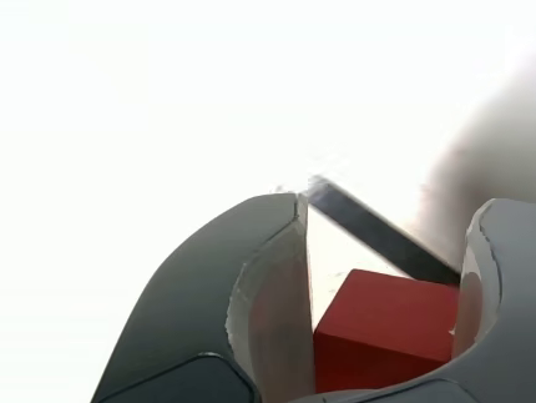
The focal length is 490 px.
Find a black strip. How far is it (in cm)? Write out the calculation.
Pixel: (325, 196)
Edges: (372, 250), (390, 224)
Size in the image = sqrt((390 - 372)**2 + (250 - 224)**2) = 32 px
Real size ~ 1.6 cm
Depth = focal length * real size / size in the image = 490 * 1.6 / 32 = 24.5 cm
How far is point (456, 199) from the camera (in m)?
0.225
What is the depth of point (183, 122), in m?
0.267
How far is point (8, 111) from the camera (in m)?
0.315
